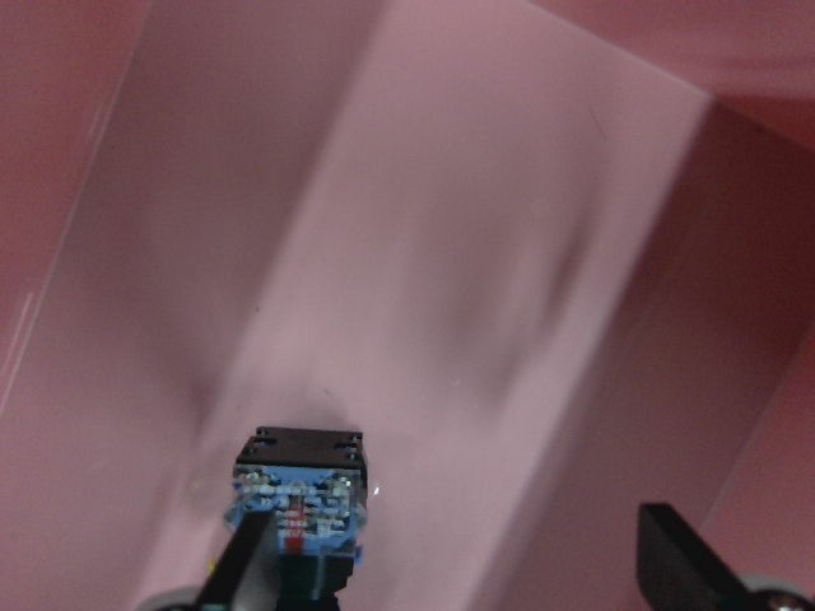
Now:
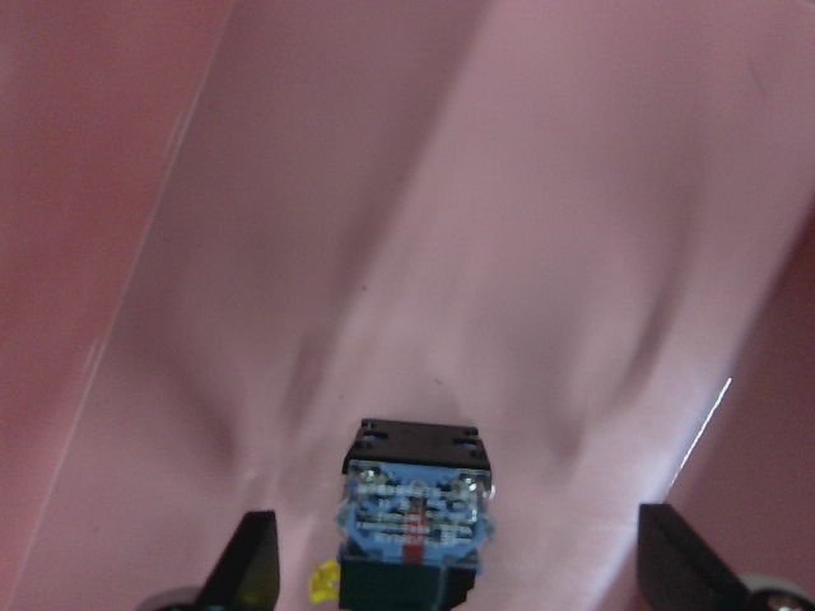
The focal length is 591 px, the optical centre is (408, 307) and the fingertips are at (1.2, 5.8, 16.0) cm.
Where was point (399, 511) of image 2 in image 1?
[279, 508]
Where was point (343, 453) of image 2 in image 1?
[234, 458]
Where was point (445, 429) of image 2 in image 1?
[331, 435]
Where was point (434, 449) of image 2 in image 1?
[315, 453]
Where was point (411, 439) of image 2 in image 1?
[297, 444]
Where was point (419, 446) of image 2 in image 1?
[302, 450]
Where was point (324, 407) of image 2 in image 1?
[222, 417]
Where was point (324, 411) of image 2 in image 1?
[222, 421]
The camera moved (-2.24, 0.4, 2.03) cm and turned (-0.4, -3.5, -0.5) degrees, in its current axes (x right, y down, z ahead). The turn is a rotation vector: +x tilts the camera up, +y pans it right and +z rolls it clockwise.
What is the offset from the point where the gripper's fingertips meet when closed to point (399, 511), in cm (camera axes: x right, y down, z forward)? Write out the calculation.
Match in image 1: (279, 508)
Lens distortion: small
With the camera's turn undone = (279, 508) rotated by (0.4, 3.5, 0.5) degrees = (315, 500)
Shift in x = 315 - 399 = -84 px
Pixels from centre = 315 - 408 = -93 px
Depth = (focal length * move right - pixels from centre * move ahead) / shift = (591 * (-2.24) - (-93) * 2.03) / (-84) = (-1323.84 - (-188.79)) / (-84) = -1135.05 / (-84) = 13.5 cm
Right of the camera = (x - centre x) * depth / focal length = (399 - 408) * 13.5 / 591 = -0.2 cm
Down from the camera = (y - centre y) * depth / focal length = (511 - 307) * 13.5 / 591 = 4.7 cm
Offset = (right, down, depth) - fingertips = (-0.2, 4.7, 13.5) - (1.2, 5.8, 16.0) = (-1.4, -1.1, -2.5) cm
If I closed now, would that point be between the fingertips? maybe
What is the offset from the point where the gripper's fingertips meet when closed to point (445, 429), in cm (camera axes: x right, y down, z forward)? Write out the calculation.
Match in image 1: (331, 435)
Lens distortion: small
With the camera's turn undone = (331, 435) rotated by (0.4, 3.5, 0.5) degrees = (366, 429)
Shift in x = 366 - 445 = -79 px
Pixels from centre = 366 - 408 = -42 px
Depth = (focal length * move right - pixels from centre * move ahead) / shift = (591 * (-2.24) - (-42) * 2.03) / (-79) = (-1323.84 - (-85.26)) / (-79) = -1238.58 / (-79) = 15.7 cm
Right of the camera = (x - centre x) * depth / focal length = (445 - 408) * 15.7 / 591 = 1.0 cm
Down from the camera = (y - centre y) * depth / focal length = (429 - 307) * 15.7 / 591 = 3.2 cm
Offset = (right, down, depth) - fingertips = (1.0, 3.2, 15.7) - (1.2, 5.8, 16.0) = (-0.2, -2.6, -0.3) cm
If I closed now, would that point be between the fingertips? no
